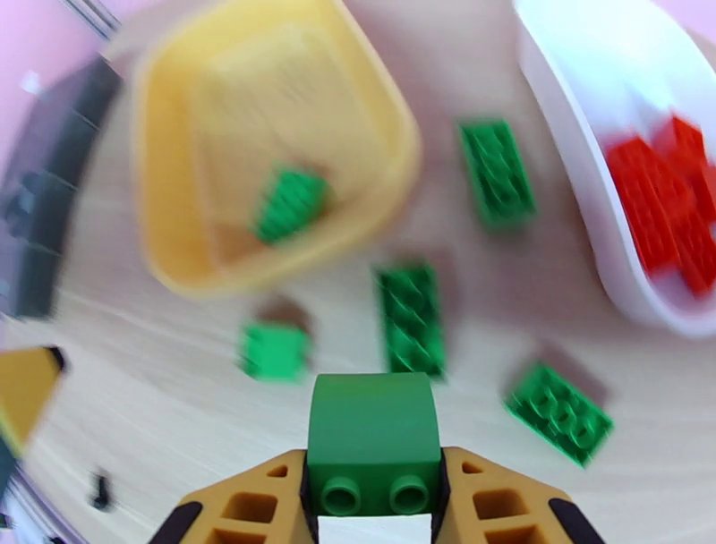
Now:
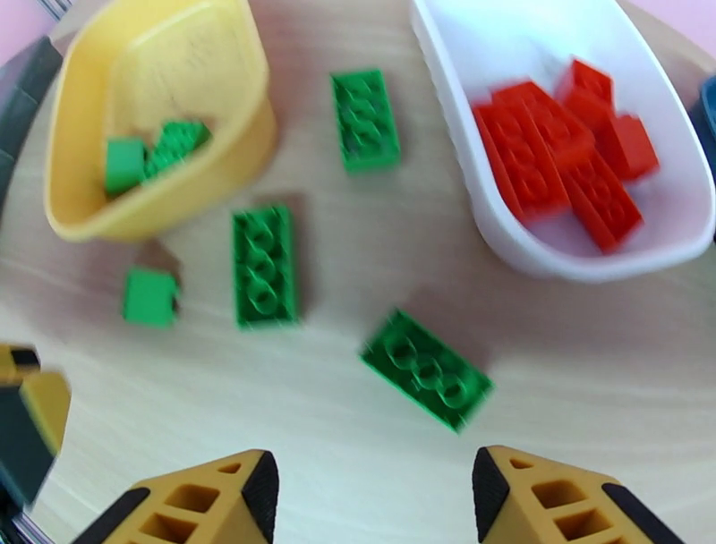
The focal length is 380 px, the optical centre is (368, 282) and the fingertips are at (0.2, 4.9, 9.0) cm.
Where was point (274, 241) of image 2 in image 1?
[424, 301]
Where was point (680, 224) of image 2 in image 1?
out of view
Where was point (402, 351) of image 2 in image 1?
[543, 400]
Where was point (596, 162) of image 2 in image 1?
[693, 217]
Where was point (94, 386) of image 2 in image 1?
[207, 439]
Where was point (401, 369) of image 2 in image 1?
[542, 417]
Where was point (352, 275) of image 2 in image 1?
[491, 329]
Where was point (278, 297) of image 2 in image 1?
[431, 356]
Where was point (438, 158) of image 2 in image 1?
[563, 213]
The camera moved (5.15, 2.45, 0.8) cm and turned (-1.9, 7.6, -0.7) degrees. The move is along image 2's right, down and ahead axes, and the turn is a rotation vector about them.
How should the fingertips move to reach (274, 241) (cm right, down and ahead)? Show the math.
In image 1: (424, 301)
Lens distortion: small
With the camera's turn undone = (424, 301) rotated by (1.9, -7.6, 0.7) degrees = (373, 289)
Parallax in x = 373 - 274 = 99 px
Pixels from centre = 373 - 368 = 5 px
Depth = (focal length · move right - pixels from centre · move ahead) / parallax = (380 · 5.15 - 5 · 0.8) / 99 = (1957 - 4) / 99 = 1953 / 99 = 19.7 cm
Right of the camera ≈ -5.1 cm
Down from the camera ≈ -2.2 cm
Offset = (right, down, depth) - fingertips = (-5.1, -2.2, 19.7) - (0.2, 4.9, 9.0) = (-5.3, -7.1, 10.7) cm
If I closed now, would that point be between the fingertips? no
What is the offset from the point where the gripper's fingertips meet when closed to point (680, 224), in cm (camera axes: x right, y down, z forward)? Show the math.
In image 1: out of view, so can't triangulate
Depth by eye ≈ 15.5 cm
Right of the camera ≈ 18.0 cm
Down from the camera ≈ -3.4 cm
Offset = (right, down, depth) - fingertips = (18.0, -3.4, 15.5) - (0.2, 4.9, 9.0) = (17.8, -8.3, 6.5) cm
If I closed now, would that point be between the fingertips? no
